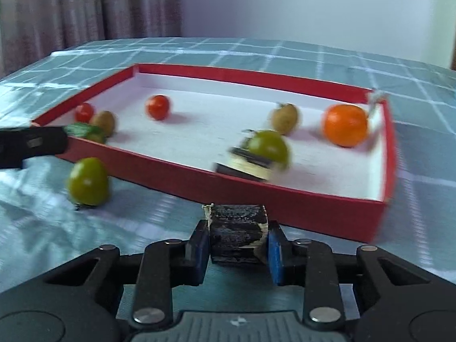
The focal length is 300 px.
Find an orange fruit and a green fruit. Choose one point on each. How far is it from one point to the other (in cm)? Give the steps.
Orange fruit: at (344, 121), depth: about 25.5 cm
Green fruit: at (88, 182), depth: about 19.0 cm
Gap in the image plane: about 20.5 cm
Depth gap = 25.5 - 19.0 = 6.5 cm
Straight-line distance = sqrt(gap in the image plane^2 + depth gap^2) = sqrt(20.5^2 + 6.5^2) = 21.5 cm
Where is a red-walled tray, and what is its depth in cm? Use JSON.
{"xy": [166, 151], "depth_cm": 26.0}
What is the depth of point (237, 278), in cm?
15.3
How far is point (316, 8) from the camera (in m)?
1.039
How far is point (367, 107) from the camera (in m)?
0.308
